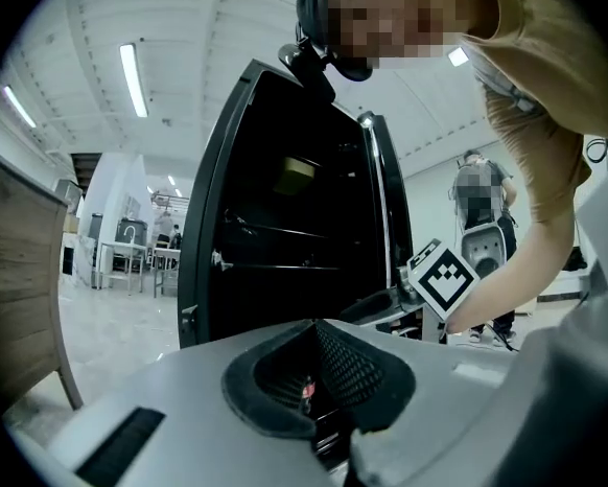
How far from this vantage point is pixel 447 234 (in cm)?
224.8

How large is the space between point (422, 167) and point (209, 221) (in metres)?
3.69

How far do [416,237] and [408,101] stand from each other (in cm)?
250.8

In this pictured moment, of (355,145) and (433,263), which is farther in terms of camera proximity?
(355,145)

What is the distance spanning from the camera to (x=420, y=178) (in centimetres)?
267.7

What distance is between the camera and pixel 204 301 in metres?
0.16

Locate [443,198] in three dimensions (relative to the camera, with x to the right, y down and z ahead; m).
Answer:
(2.629, -0.850, 2.303)

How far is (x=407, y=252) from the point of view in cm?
29.3

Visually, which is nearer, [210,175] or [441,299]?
[441,299]

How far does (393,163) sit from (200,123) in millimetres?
3066

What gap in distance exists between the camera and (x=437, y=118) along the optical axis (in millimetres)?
1651

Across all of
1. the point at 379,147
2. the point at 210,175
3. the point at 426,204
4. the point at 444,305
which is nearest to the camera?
the point at 444,305

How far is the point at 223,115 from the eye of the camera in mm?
204

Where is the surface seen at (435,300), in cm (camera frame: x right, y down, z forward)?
(13.6, 6.2, 13.1)

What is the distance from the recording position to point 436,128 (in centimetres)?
183.4

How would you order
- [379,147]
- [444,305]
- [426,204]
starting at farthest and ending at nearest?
[426,204]
[379,147]
[444,305]

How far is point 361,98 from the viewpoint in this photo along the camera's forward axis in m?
1.68

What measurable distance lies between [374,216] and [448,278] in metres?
0.23

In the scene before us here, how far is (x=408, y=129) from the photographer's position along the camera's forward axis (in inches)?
80.44

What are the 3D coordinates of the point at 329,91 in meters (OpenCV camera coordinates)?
(0.059, -0.387, 0.302)

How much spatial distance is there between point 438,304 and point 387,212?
0.825ft

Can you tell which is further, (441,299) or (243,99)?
(243,99)

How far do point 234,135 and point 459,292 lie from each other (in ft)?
1.14
